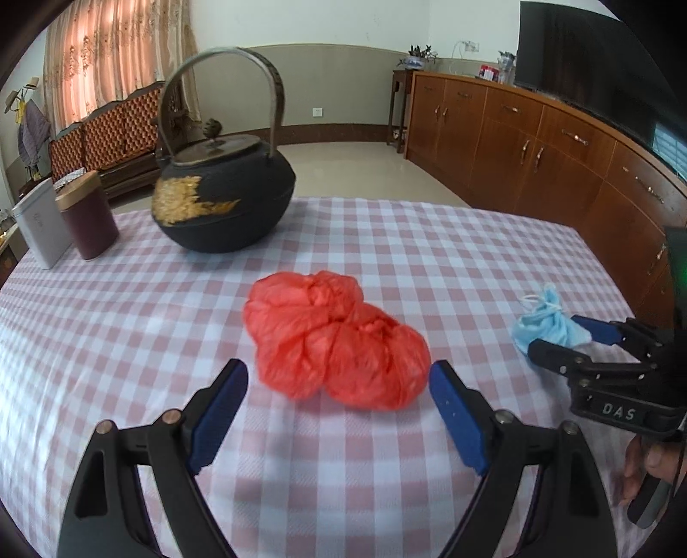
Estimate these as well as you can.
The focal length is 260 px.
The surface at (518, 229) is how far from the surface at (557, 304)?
About 180 mm
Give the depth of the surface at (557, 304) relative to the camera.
About 156 mm
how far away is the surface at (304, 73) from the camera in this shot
About 1614 mm
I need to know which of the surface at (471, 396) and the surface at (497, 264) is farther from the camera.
The surface at (497, 264)
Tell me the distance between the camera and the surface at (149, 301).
About 190 mm
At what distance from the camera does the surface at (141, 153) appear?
About 1227 mm
